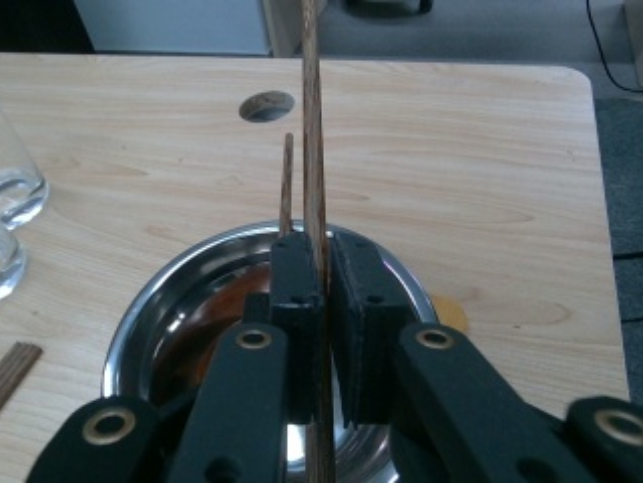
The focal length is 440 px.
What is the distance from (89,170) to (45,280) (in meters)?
0.115

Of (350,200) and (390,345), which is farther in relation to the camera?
(350,200)

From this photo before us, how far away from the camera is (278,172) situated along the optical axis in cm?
32.2

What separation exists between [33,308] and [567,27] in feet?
6.056

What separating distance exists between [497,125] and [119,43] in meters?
1.773

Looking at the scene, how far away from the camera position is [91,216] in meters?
0.310

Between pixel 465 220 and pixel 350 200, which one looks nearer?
pixel 465 220

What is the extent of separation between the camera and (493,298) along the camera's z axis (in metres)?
0.236

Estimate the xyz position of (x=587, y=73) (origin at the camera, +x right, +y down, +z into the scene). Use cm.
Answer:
(79.8, -50.6, 138.4)

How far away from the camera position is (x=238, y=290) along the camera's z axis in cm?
22.1

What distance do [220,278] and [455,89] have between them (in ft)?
0.857

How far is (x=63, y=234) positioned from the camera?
0.985 ft

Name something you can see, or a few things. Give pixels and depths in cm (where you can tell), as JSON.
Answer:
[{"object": "dark wooden chopstick", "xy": [314, 121]}, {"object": "steel bowl", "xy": [161, 302], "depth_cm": 19.8}]

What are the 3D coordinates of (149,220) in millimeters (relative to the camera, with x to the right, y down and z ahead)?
(-122, -15, 301)

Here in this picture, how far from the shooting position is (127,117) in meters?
0.398

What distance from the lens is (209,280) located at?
0.706ft

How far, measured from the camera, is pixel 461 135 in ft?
1.074

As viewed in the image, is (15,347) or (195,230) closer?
(15,347)
